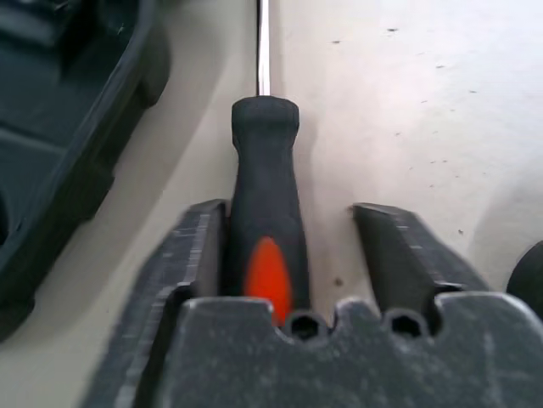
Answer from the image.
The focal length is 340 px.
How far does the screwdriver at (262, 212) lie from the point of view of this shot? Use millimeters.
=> roughly 87 mm
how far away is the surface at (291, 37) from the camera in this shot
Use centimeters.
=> roughly 12.2 cm
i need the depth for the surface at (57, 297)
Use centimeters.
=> roughly 9.3 cm
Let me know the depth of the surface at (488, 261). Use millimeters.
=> roughly 102 mm
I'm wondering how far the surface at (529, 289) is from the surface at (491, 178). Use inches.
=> roughly 1.4 in
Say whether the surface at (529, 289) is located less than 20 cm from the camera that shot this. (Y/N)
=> Y
